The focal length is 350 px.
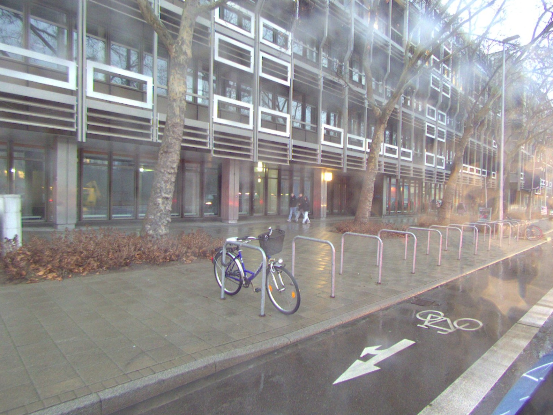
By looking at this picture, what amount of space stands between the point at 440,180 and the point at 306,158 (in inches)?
765

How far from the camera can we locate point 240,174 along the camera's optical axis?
2095cm

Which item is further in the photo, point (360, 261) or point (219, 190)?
point (219, 190)

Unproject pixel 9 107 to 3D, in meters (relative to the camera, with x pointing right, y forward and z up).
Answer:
(-8.06, 9.98, 2.91)

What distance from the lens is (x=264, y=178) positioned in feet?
73.6

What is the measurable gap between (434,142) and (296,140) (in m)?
22.3

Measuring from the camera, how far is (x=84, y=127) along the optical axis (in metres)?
11.4

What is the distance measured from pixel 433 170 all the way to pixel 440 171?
54.9 inches

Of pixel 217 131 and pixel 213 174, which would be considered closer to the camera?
pixel 217 131

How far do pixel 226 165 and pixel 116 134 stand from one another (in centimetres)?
636

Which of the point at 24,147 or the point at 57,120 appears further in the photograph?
the point at 24,147

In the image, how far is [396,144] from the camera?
85.7ft

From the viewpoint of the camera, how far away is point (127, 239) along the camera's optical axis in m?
7.23

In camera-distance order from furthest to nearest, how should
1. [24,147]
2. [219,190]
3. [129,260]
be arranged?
1. [219,190]
2. [24,147]
3. [129,260]

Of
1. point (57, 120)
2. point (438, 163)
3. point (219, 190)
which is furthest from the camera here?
point (438, 163)

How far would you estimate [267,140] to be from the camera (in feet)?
59.3

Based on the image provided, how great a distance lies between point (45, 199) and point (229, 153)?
7914mm

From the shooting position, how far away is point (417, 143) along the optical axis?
32180 millimetres

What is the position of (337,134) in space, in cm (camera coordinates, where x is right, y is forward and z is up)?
(457, 2621, 529)

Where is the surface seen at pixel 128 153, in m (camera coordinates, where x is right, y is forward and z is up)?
(-6.94, 15.86, 2.44)

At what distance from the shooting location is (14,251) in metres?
5.72

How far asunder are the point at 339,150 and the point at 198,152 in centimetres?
910

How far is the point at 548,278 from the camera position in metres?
7.44
